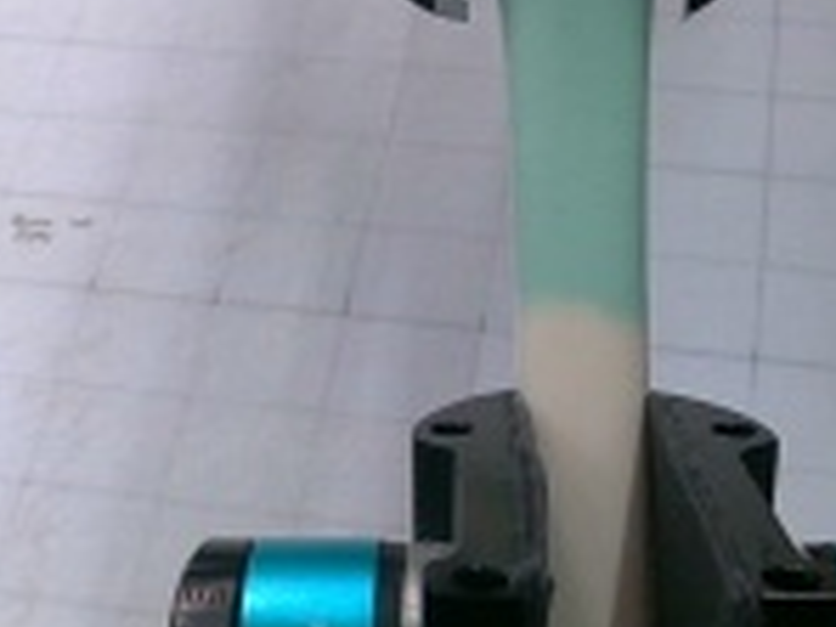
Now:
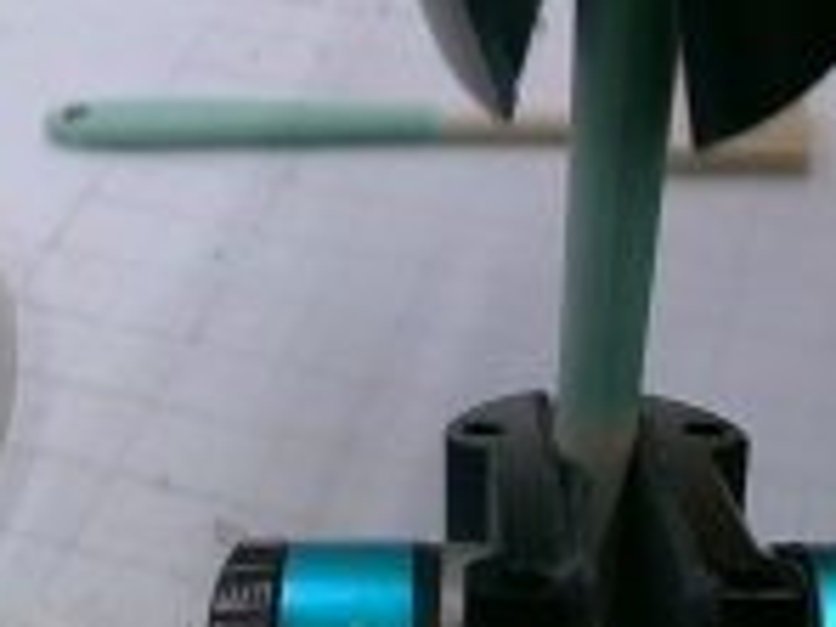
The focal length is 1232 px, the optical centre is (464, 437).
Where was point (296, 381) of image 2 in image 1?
[85, 59]
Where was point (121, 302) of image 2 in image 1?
out of view
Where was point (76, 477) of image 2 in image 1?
out of view
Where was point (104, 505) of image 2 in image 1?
out of view
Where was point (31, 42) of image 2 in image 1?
out of view
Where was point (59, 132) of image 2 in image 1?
out of view
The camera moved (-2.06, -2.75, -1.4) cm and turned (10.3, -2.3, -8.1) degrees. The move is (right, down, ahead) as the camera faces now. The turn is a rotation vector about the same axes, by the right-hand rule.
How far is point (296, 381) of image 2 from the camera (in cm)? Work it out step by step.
Same point in image 1: (85, 59)
Lens distortion: small
With the camera's turn undone = (85, 59) rotated by (-10.3, 2.3, 8.1) degrees = (191, 250)
Parallax in y = 250 - 381 = -131 px
Pixels from centre = 250 - 437 = -187 px
Depth = (focal length * move down - pixels from centre * move ahead) / parallax = (1232 * (-2.75) - (-187) * (-1.4)) / (-131) = (-3388 - 261.8) / (-131) = -3649.8 / (-131) = 27.9 cm
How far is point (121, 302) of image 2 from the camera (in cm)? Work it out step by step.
Same point in image 1: out of view, so can't triangulate
Depth: about 29.3 cm
